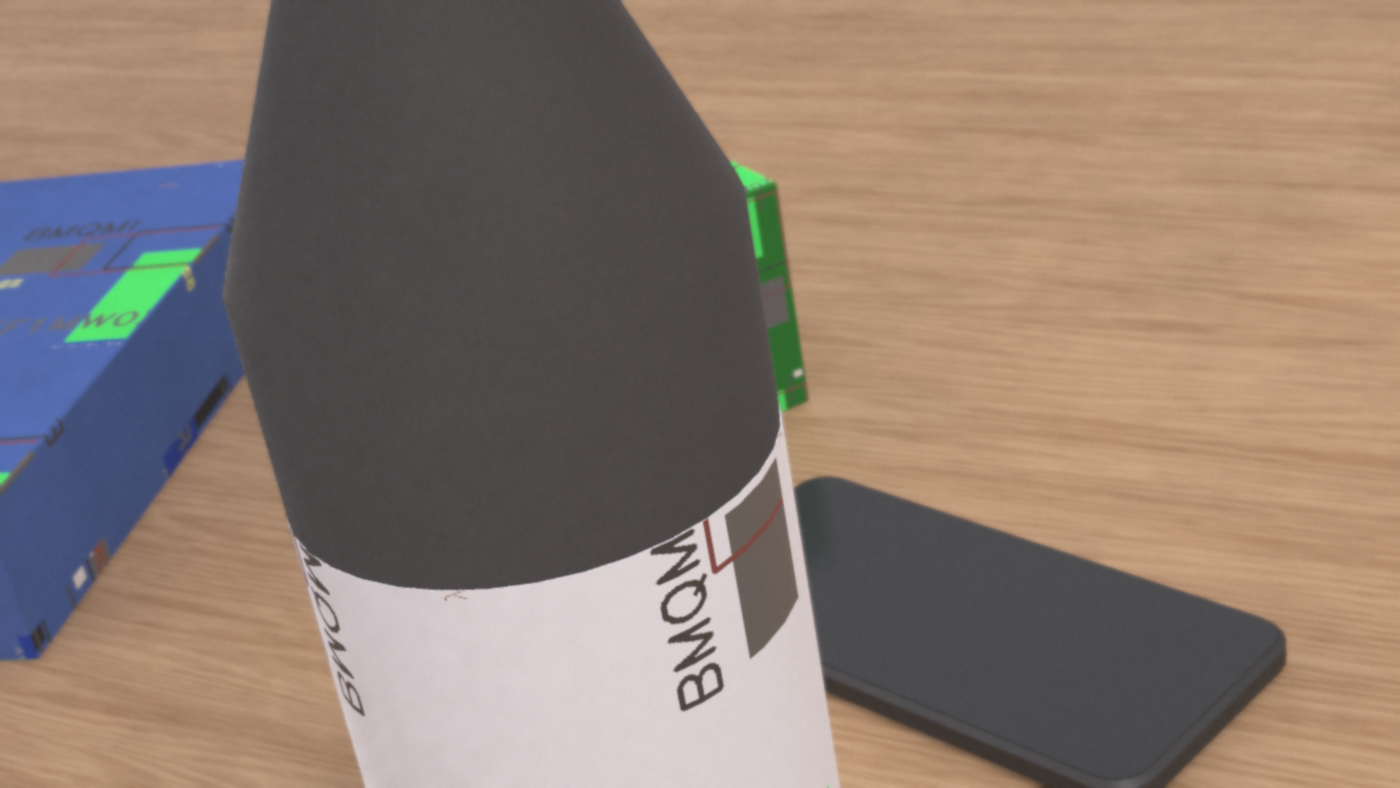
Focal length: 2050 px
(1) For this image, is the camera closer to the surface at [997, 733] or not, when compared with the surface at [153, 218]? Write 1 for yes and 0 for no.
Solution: 1
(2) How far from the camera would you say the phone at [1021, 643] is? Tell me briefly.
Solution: The phone at [1021, 643] is at a depth of 48.8 centimeters.
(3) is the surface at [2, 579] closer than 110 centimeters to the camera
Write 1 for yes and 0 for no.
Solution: 1
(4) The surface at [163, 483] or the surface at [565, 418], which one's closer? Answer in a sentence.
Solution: Between the surface at [565, 418] and the surface at [163, 483], the lens is nearest to the surface at [565, 418].
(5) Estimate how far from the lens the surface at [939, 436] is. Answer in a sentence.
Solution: The surface at [939, 436] has a depth from the camera of 59.6 centimeters.
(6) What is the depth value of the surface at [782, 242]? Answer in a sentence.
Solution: The surface at [782, 242] appears at a camera distance of 60.1 centimeters.
